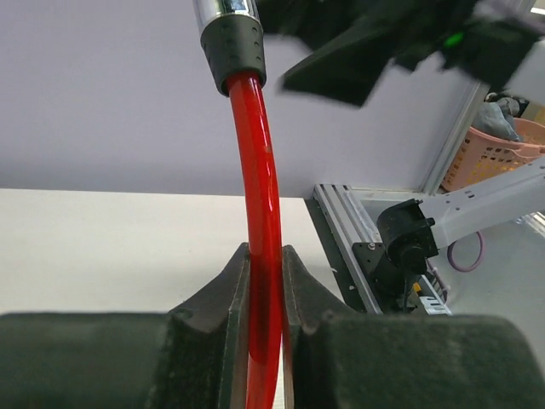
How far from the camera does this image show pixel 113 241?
554mm

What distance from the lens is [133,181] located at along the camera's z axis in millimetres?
714

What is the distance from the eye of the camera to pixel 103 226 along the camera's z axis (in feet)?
1.906

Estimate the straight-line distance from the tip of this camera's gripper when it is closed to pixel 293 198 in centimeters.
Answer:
58.8

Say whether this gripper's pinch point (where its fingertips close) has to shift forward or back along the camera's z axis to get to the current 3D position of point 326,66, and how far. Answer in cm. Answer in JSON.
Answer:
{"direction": "forward", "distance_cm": 8.7}

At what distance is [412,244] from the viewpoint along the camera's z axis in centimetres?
45.5

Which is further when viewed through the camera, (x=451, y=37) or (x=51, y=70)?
(x=51, y=70)

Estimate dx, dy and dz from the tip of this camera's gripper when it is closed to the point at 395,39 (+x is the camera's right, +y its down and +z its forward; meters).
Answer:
(0.092, -0.141, 0.089)

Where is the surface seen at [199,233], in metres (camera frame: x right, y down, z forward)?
(-0.135, 0.045, 0.600)

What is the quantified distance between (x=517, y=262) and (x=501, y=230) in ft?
0.370

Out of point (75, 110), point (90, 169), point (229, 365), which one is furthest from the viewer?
point (90, 169)

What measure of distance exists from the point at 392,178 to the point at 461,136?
17.9 centimetres

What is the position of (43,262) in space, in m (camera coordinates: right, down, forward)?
(-0.351, 0.081, 0.499)

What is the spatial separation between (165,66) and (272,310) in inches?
23.21

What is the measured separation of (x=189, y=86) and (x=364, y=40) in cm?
46.3

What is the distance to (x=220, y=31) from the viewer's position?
11.5 cm

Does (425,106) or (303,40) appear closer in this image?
(303,40)

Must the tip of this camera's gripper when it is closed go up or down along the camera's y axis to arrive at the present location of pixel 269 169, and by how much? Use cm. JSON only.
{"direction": "up", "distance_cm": 3.2}

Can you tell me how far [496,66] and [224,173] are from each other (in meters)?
0.543

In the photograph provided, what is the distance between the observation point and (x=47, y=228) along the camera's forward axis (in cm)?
55.5

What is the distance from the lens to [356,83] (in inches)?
10.10

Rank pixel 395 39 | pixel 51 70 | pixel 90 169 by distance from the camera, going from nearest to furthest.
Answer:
pixel 395 39 < pixel 51 70 < pixel 90 169

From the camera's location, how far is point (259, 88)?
0.120 metres

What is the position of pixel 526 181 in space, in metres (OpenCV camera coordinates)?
(0.321, -0.035, 0.416)

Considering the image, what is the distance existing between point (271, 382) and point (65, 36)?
0.642 metres

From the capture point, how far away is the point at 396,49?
246 mm
